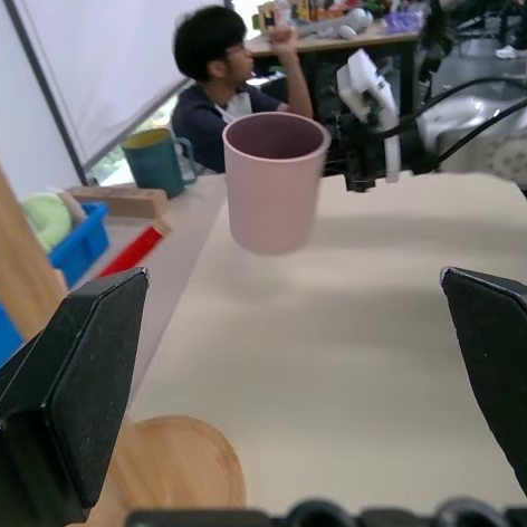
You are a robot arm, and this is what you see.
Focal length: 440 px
Which side of the image is free of the dark teal mug, right or left?
A: left
B: right
B

If a grasp were aimed at the exact centre of this view, on which side of the gripper would the dark teal mug be, right or left?
A: right
B: left
B

If you crop this photo a little at a time from the top edge, which of the wooden mug tree or the dark teal mug gets cut off first?
A: the dark teal mug
B: the wooden mug tree
A

Dragging both straight at the camera, does the dark teal mug reach it after the wooden mug tree?
A: yes
B: no
A

